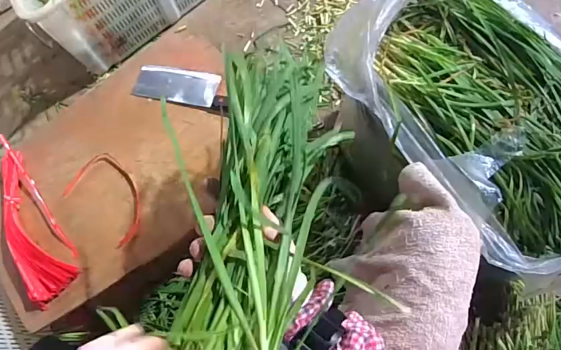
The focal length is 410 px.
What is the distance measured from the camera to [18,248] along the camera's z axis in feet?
2.050

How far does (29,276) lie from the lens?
0.600 m

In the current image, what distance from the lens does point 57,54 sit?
116.4 cm

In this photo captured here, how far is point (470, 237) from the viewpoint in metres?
0.458

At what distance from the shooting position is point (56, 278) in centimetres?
62.3

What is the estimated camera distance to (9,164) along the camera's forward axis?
691 mm

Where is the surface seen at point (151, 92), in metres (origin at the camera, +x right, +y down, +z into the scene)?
(-0.243, -0.154, 0.742)

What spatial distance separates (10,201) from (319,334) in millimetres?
630

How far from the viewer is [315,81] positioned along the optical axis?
51.2 centimetres

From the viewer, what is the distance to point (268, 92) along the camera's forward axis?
0.447 metres

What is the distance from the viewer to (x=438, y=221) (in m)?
0.469

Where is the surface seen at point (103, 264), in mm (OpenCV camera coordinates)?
(-286, 162, 639)

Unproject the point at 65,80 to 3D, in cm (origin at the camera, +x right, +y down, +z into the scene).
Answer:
(-67.4, -28.4, 114.9)
